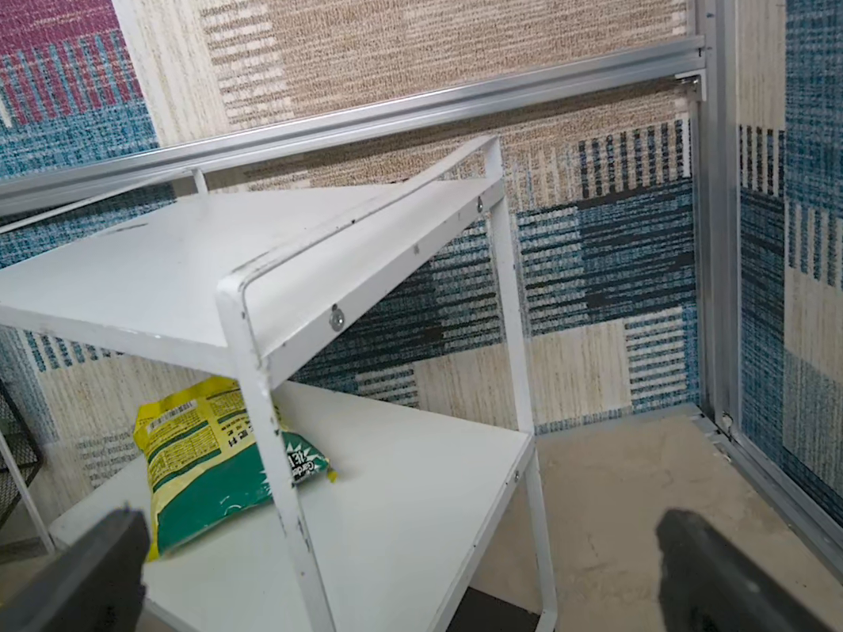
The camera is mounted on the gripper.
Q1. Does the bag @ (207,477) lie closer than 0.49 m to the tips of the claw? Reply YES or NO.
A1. YES

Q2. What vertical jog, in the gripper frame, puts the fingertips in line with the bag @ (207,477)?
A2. 0.210 m down

